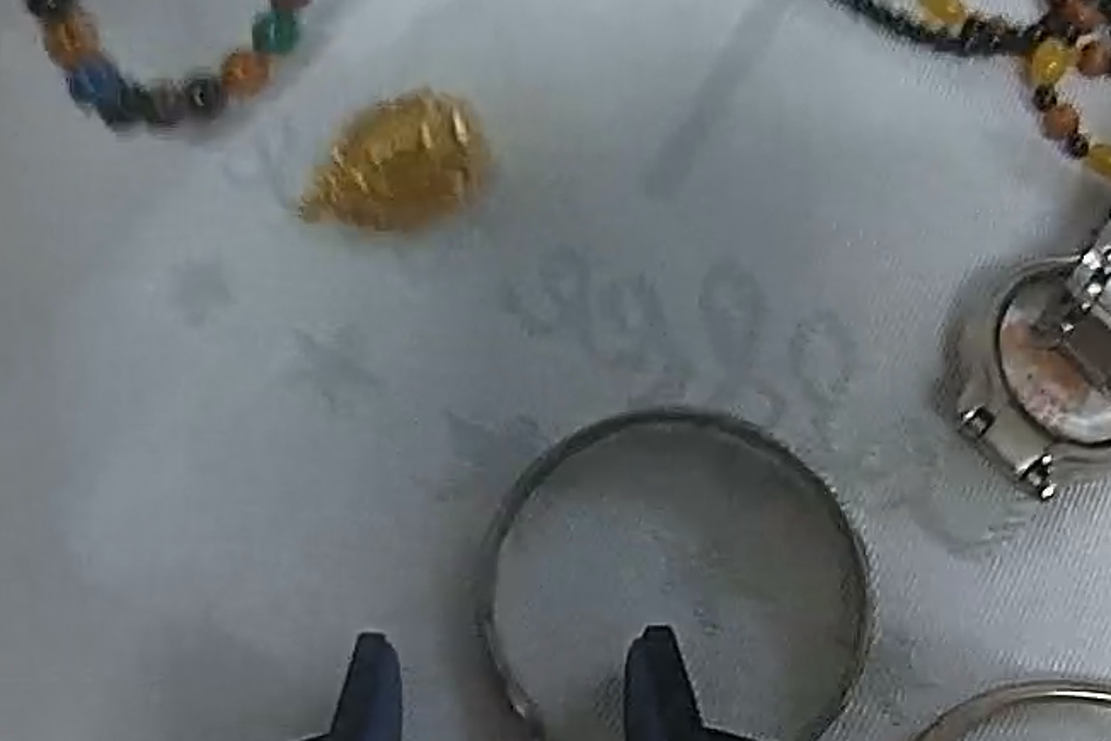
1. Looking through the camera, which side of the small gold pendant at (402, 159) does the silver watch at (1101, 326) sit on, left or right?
right
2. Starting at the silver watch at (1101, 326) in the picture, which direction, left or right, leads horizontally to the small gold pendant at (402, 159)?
left
